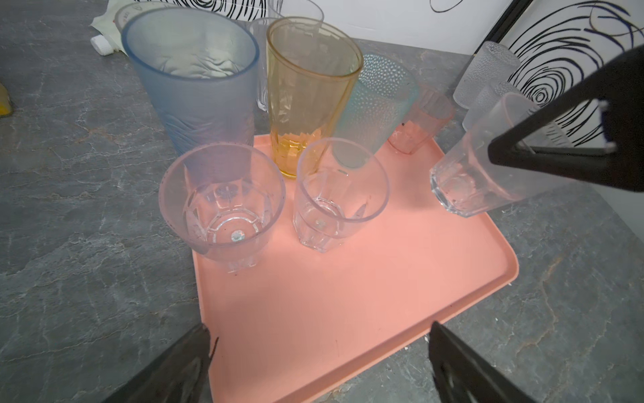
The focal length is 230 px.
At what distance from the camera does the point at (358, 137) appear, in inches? Its depth is about 10.6 in.
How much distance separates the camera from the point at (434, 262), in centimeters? I'd estimate 28.3 cm.
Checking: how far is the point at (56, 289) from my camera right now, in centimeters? Approximately 18.6 cm.
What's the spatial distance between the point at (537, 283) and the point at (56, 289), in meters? Roughly 0.533 m in a straight line.
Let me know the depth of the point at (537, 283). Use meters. It's roughly 0.310 m from the lens.
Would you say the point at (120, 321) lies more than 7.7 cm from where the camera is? yep
